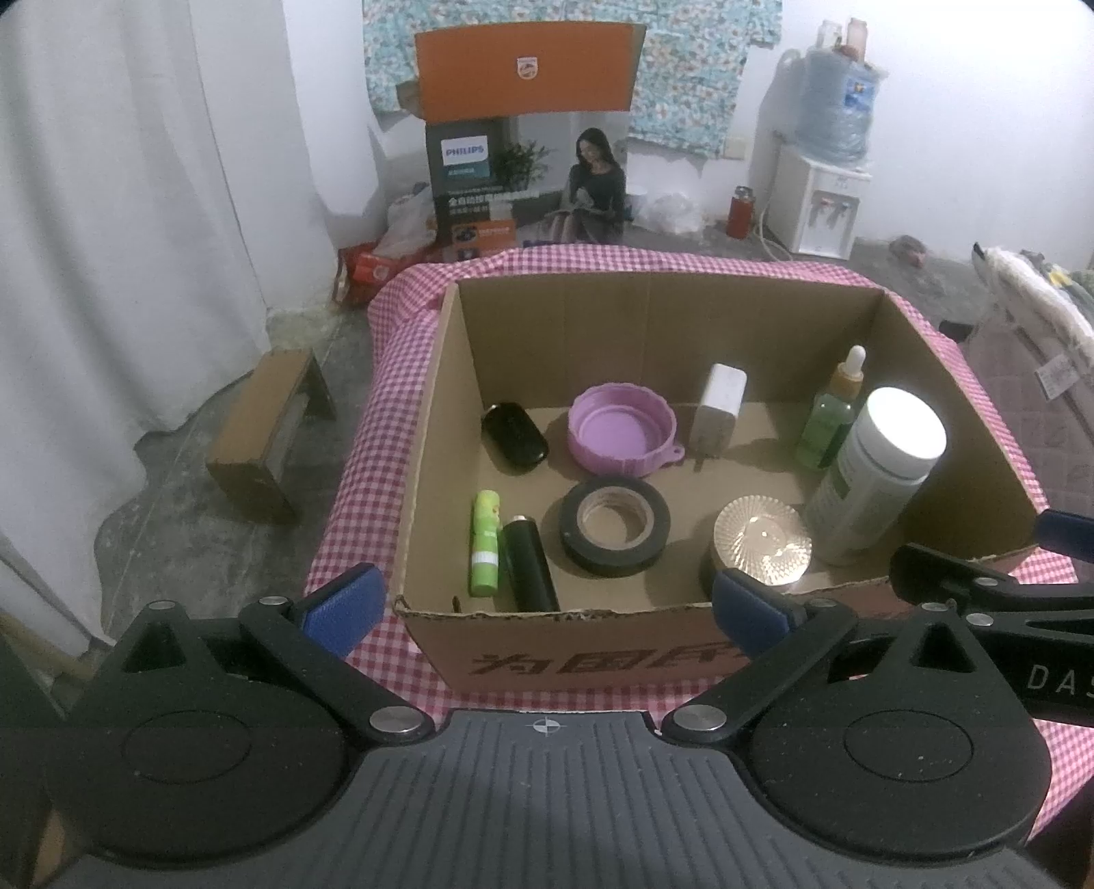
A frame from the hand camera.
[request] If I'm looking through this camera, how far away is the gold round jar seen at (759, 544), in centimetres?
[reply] 23.9 cm
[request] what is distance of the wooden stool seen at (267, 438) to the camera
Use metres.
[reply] 0.735 m
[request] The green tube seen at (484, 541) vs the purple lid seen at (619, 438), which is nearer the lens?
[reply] The green tube
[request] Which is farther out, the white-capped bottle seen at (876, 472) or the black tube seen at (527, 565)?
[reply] The black tube
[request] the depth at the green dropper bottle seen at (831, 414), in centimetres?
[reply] 28.9 cm
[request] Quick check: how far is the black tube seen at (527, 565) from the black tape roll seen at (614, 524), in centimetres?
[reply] 6.0 cm
